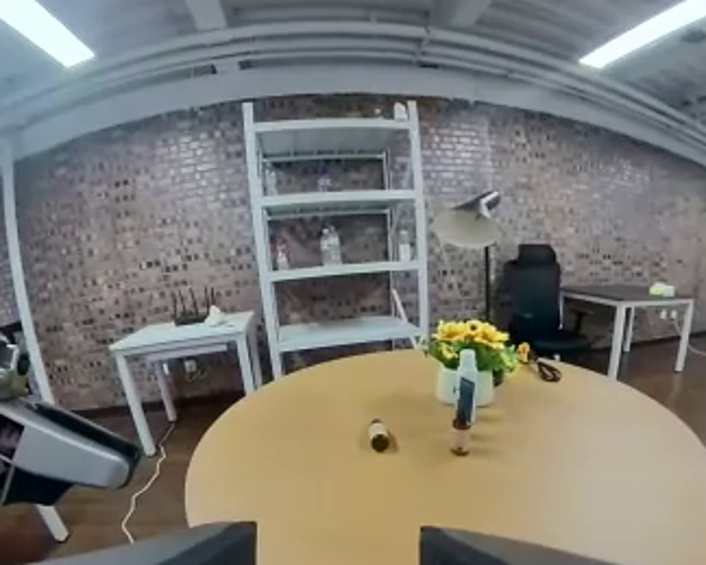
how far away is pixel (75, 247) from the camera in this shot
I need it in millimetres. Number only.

2299

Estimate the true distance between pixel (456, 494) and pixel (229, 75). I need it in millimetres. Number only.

3047

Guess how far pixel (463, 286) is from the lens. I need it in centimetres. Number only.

284.1

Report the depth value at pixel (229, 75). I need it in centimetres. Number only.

242.9

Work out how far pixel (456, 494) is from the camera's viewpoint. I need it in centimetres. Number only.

38.1

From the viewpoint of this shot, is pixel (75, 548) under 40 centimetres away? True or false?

false

